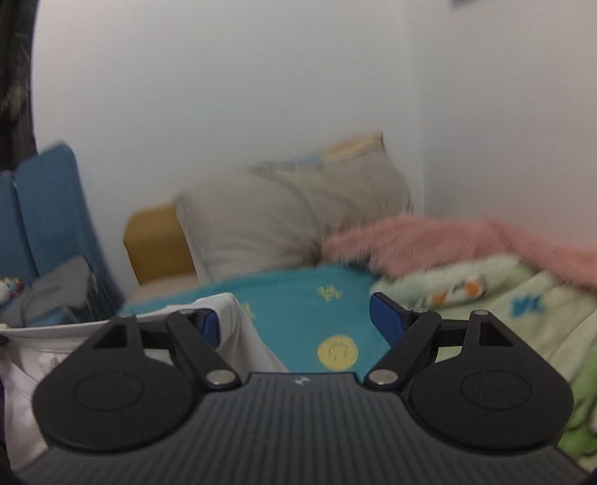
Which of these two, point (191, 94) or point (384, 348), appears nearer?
point (384, 348)

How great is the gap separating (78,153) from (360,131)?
1.05 metres

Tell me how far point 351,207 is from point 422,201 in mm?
456

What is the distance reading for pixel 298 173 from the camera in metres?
0.77

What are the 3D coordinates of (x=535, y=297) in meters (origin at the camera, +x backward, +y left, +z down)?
(-0.293, -0.342, 0.098)

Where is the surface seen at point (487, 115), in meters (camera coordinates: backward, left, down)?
(-0.603, -0.520, -0.328)

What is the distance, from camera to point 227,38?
73.3 centimetres

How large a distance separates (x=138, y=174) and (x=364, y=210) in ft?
2.46

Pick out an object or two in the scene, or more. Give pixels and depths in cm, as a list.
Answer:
- green blanket [522,310]: 29.2 cm
- teal sheet [298,291]: 60.3 cm
- pink fluffy blanket [447,239]: 46.6 cm
- beige pillow [291,216]: 72.1 cm

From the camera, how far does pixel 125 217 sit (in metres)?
0.85

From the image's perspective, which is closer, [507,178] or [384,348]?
[384,348]

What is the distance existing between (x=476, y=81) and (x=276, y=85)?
628mm

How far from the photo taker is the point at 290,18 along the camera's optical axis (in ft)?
2.44

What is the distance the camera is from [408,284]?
1.395ft

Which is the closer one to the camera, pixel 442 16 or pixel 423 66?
pixel 442 16

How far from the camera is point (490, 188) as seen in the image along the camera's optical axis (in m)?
0.67

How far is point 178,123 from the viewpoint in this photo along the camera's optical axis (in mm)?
796

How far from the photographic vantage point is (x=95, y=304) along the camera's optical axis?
0.71 meters
